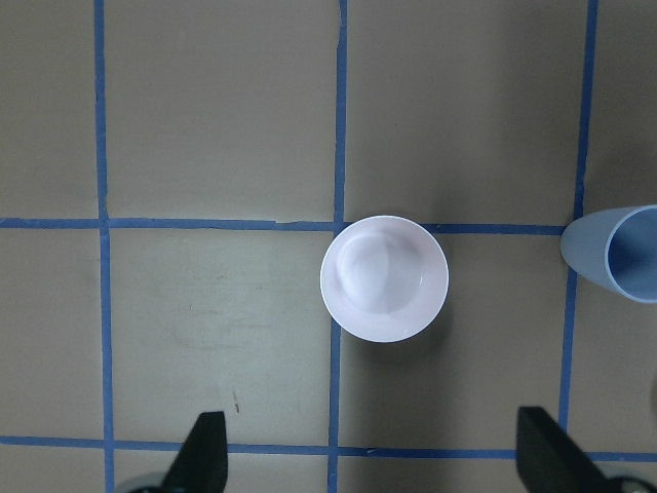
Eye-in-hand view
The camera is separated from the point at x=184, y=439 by 51.0 centimeters.
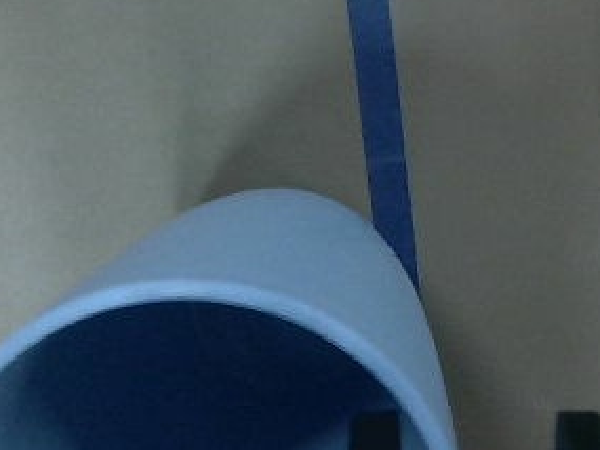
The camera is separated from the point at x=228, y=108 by 23.7 centimeters.
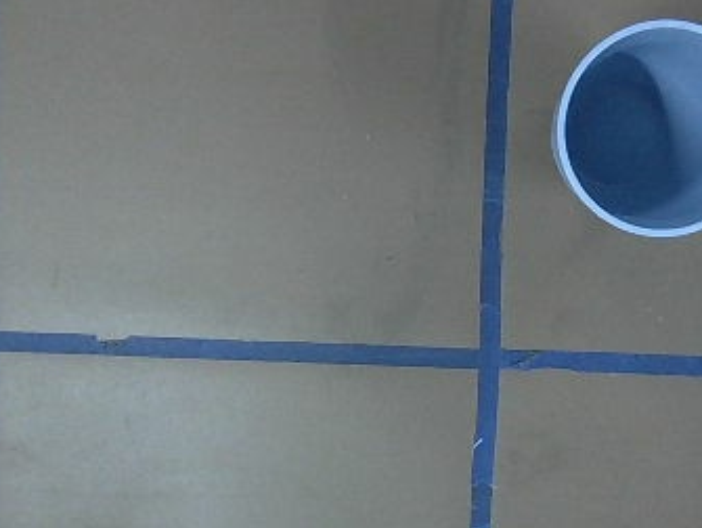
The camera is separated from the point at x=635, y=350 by 45.8 centimeters.
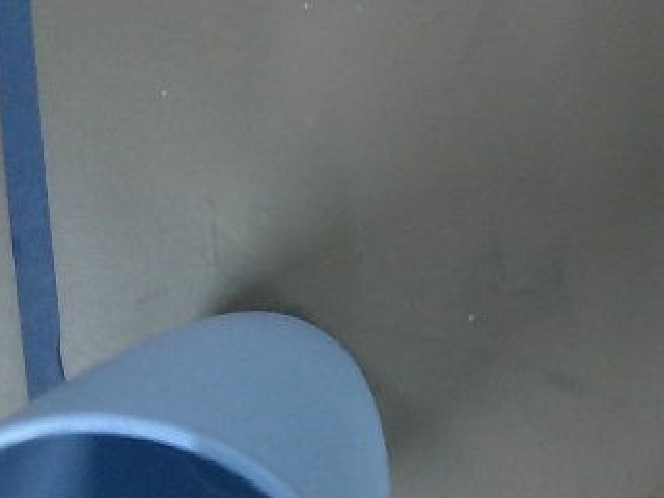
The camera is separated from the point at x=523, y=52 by 21.9 centimeters.
